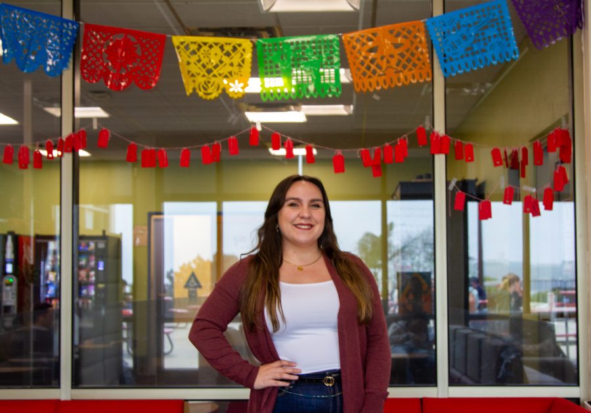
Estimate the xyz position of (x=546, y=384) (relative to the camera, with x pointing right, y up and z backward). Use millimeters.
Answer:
(1224, -868, -3240)

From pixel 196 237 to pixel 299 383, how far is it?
2.06m

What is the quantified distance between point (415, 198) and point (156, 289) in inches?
63.0

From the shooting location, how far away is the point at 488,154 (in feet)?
11.3

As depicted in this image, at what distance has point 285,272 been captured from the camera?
2.27 m

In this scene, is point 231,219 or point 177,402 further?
point 231,219

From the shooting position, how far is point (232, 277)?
2.28 metres

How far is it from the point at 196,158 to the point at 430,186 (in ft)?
4.26

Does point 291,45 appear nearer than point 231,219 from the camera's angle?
Yes

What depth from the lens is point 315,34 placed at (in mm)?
3504

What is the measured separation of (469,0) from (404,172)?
95 cm

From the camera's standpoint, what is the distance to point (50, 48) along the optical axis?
3219 millimetres

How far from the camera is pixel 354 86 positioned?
130 inches

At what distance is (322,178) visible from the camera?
372cm

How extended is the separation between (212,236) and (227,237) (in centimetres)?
10

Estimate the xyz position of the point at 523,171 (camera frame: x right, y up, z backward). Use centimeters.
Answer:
(116, 18, -339)

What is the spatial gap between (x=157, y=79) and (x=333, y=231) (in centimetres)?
148

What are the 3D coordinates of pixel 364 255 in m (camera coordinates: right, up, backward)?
(0.40, -0.29, -3.88)

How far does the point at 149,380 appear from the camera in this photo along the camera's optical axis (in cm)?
350

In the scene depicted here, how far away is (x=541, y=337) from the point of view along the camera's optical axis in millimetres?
3381
